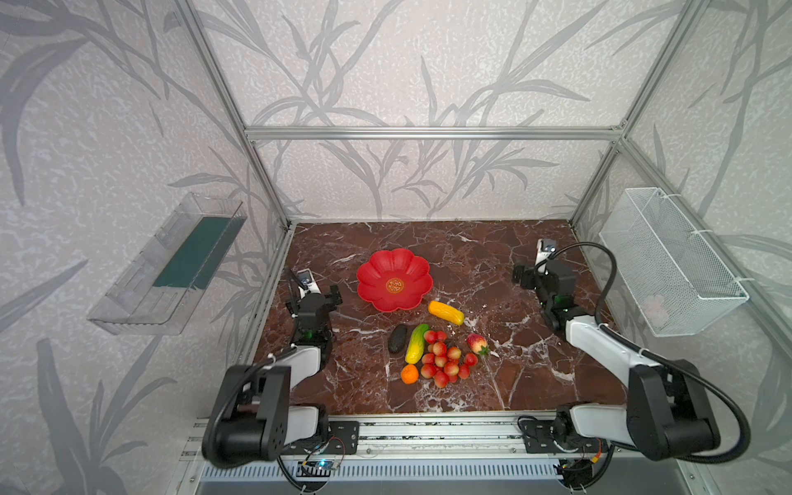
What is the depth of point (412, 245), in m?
1.164
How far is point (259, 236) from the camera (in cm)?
109.8
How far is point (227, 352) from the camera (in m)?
0.912
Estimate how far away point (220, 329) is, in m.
0.883
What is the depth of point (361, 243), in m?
1.171
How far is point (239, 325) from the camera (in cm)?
97.3
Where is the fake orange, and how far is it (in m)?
(409, 374), 0.816 m
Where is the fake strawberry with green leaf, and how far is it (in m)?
(478, 344), 0.867 m
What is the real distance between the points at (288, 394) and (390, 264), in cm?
64.7
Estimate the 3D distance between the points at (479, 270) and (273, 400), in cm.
79.0
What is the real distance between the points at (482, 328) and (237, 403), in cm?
67.8
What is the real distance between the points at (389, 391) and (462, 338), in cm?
26.1
